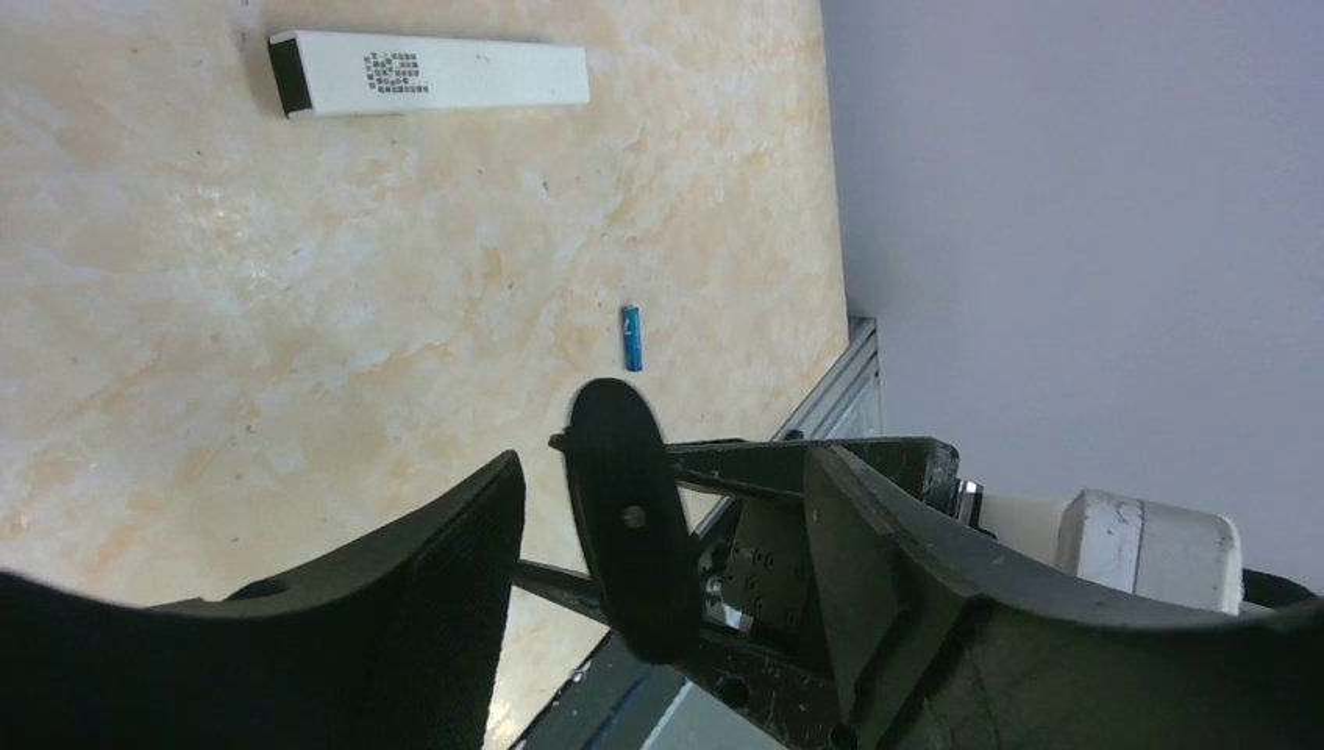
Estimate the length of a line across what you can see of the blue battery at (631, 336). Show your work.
True size ≈ 4.4 cm
Edge pixels: (630, 305), (634, 370)
Size in the image = sqrt((634 - 630)^2 + (370 - 305)^2) = 65 px
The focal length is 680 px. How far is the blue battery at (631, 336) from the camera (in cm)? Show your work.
Distance from the camera = focal length * true size / size in the image = 680 * 4.4 / 65 = 46.0 cm
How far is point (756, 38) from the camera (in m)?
0.53
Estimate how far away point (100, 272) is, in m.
0.23
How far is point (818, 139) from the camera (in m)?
0.64
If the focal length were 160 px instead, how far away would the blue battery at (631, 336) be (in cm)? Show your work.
Distance from the camera = focal length * true size / size in the image = 160 * 4.4 / 65 = 10.8 cm
